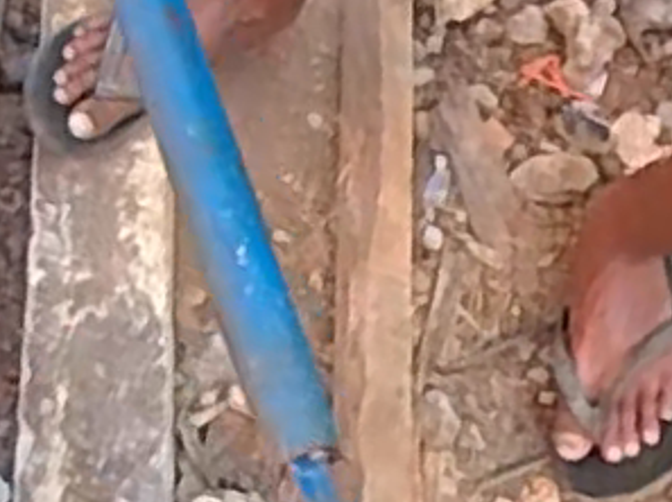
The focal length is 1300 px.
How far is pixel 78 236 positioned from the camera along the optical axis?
1.17 metres

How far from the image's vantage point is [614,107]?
129.7 centimetres

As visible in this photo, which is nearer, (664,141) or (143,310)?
(143,310)

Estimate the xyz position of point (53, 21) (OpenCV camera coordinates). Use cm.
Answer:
(-27.6, -22.4, 124.8)

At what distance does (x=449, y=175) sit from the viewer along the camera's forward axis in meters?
1.25

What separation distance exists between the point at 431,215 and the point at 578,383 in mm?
212

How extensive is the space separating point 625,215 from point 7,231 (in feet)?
1.83

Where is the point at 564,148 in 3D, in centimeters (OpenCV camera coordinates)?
(22.3, -10.1, 127.8)

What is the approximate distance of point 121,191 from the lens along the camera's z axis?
3.898 ft

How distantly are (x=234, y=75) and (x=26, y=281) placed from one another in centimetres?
28.8

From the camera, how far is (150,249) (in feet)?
3.85

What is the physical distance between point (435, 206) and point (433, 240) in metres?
0.04

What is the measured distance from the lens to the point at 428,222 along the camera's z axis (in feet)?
4.03

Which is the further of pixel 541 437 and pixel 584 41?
pixel 584 41

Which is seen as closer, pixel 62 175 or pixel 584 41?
pixel 62 175

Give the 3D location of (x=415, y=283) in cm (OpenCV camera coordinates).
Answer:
(7.3, 3.0, 120.7)

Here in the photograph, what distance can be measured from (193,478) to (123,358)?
13.0 centimetres

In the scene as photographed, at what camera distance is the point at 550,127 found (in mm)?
1281

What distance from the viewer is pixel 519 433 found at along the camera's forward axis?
1181 mm

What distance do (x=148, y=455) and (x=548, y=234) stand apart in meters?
0.44

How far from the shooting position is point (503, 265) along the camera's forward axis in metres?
1.24
